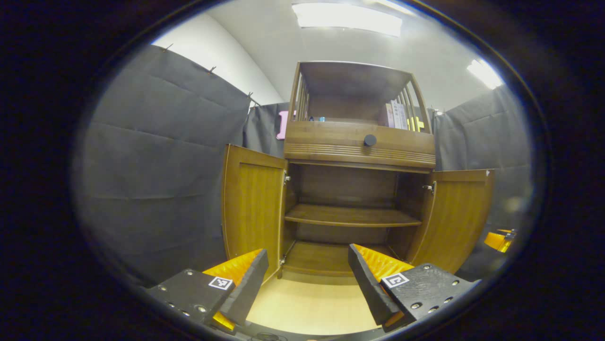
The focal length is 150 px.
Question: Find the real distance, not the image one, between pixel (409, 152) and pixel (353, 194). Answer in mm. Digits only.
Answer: 389

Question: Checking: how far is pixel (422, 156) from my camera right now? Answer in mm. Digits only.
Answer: 310

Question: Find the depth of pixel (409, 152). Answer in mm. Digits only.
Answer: 323

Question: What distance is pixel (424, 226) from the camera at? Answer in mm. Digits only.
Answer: 290

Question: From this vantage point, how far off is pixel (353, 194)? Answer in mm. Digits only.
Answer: 669

